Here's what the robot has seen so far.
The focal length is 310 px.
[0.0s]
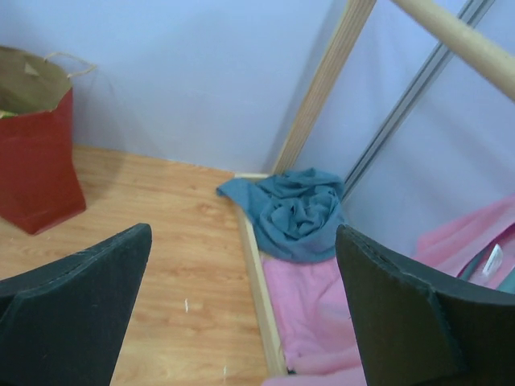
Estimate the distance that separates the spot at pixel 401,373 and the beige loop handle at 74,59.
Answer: Approximately 79.8 centimeters.
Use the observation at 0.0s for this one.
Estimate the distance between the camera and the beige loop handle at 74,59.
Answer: Roughly 66.8 centimeters.
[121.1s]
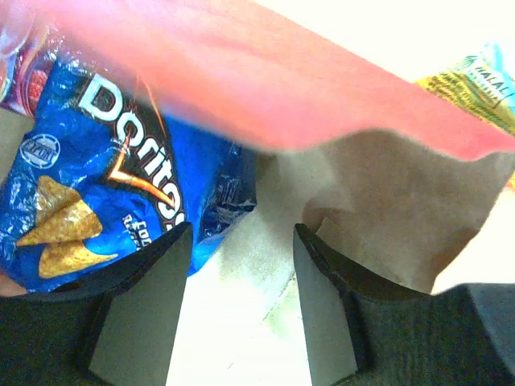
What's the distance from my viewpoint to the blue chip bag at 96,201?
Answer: I'd say 23.8 centimeters.
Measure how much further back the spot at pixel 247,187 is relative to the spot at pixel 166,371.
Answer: About 5.5 centimeters further away.
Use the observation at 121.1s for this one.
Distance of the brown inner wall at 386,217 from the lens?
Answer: Maybe 13.0 centimeters.
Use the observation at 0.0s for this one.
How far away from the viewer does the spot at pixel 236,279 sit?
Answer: Roughly 69.9 centimeters.
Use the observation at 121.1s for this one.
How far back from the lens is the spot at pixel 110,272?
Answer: 8.7 centimeters.
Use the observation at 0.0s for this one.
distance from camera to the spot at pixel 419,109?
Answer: Roughly 70.7 centimeters.
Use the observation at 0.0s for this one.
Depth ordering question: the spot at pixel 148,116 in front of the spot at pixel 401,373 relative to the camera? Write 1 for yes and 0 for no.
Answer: 0
